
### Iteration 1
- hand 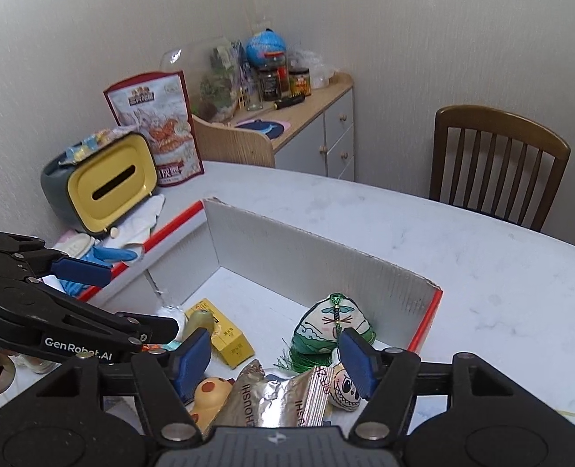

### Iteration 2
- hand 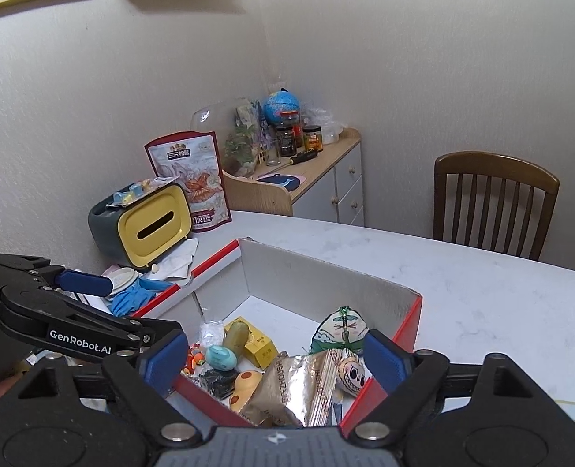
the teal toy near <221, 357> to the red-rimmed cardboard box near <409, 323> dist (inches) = 8.5
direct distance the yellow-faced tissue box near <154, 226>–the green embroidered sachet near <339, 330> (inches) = 17.2
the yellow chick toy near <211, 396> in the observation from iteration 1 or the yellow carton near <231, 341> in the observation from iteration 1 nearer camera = yellow chick toy
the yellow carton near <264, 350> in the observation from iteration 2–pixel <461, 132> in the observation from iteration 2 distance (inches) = 40.2
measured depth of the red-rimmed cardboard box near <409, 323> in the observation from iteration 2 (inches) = 12.2
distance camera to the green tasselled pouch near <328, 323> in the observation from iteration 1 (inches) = 11.4
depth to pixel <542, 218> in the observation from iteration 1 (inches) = 32.8
